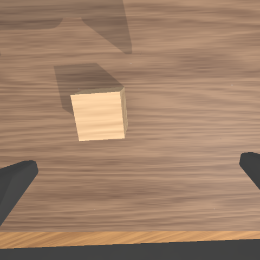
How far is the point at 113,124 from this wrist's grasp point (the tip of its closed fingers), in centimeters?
7.3

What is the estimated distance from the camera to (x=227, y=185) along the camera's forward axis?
22.5 cm

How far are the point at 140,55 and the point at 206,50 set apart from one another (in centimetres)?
6.7

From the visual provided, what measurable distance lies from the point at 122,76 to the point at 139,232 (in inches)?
8.75

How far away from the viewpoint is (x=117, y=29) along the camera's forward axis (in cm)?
17.5

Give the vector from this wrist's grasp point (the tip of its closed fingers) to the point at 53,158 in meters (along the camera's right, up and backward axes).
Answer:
(-0.100, -0.019, -0.132)

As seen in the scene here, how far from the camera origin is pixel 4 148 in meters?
0.226

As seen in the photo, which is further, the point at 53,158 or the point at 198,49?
the point at 53,158

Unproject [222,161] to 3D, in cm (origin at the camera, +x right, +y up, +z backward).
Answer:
(11.4, -3.8, -21.4)

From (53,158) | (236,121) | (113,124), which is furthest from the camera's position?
(53,158)

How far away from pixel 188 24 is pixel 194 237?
27.9 cm

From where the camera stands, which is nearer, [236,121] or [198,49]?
[198,49]

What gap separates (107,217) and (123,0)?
26.1cm

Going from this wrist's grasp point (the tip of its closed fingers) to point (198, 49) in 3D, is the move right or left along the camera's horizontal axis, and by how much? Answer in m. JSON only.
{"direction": "right", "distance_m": 0.064}

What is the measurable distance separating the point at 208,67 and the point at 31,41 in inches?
7.17

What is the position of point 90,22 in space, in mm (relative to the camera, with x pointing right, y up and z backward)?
(-38, 104, -174)

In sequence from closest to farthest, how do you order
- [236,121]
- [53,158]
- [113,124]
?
[113,124]
[236,121]
[53,158]

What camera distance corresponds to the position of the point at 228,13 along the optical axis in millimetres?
164

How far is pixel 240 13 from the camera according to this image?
0.535 feet

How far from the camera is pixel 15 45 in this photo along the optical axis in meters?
0.186

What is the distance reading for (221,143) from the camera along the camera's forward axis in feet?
0.678

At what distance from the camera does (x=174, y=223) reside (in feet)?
0.822

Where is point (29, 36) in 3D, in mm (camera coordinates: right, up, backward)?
(-101, 93, -182)

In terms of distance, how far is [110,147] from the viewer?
8.55 inches

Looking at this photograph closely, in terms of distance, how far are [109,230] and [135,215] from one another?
0.049m
